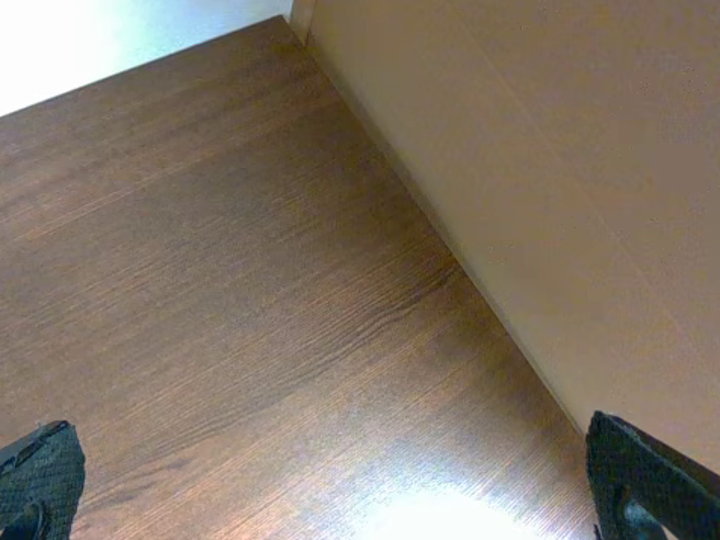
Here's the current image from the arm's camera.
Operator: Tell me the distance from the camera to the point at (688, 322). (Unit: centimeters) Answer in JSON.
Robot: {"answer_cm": 43.1}
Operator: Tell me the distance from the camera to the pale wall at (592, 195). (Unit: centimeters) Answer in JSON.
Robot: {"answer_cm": 44.7}
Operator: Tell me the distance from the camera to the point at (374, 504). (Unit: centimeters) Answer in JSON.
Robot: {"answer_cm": 49.0}
